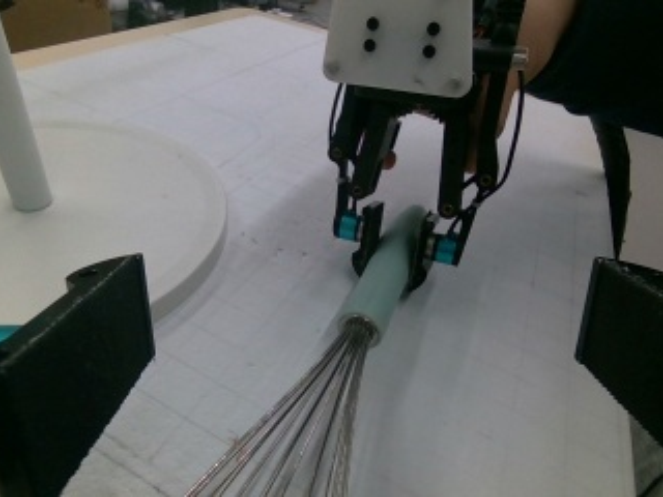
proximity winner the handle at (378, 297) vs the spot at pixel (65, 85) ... The handle at (378, 297).
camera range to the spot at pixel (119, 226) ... 24 cm.
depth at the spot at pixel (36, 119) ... 33 cm.
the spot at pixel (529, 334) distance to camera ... 25 cm.
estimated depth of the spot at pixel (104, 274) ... 8 cm.
